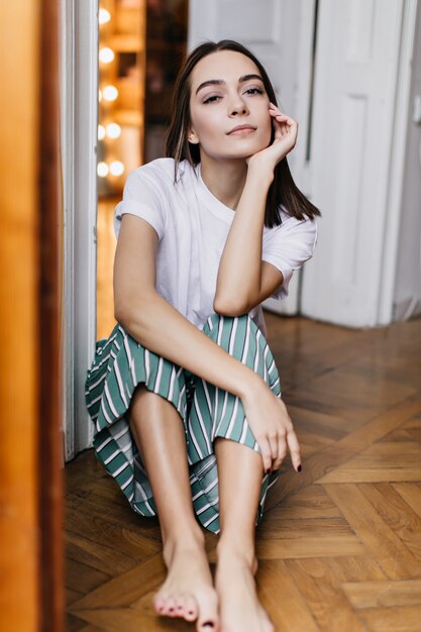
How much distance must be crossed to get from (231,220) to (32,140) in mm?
991

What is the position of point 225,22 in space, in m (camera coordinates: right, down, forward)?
(0.06, -1.20, 3.41)

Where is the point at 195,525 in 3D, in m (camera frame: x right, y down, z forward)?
(-0.02, 0.34, 1.36)

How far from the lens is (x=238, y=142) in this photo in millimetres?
1640

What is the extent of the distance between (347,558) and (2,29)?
1120 mm

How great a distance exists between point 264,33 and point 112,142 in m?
3.24

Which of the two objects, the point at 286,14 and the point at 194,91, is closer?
the point at 194,91

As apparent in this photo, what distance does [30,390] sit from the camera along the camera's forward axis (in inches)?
31.2

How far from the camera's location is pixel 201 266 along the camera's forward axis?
1701mm

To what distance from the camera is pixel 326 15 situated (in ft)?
10.5

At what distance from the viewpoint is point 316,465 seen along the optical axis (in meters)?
1.93

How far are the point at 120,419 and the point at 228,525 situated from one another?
1.09 feet

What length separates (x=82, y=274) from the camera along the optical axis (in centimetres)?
183

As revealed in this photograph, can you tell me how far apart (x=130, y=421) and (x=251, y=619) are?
0.46 m

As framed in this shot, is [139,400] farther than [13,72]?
Yes

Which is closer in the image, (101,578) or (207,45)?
(101,578)

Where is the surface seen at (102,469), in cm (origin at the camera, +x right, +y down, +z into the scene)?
(-24, 34, 185)

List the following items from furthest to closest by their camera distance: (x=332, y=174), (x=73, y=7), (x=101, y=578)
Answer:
1. (x=332, y=174)
2. (x=73, y=7)
3. (x=101, y=578)

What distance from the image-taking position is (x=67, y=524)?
1594mm

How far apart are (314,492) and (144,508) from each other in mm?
400

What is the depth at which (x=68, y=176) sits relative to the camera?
1.73 metres

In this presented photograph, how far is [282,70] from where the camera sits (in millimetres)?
3332

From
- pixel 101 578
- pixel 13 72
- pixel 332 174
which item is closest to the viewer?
pixel 13 72
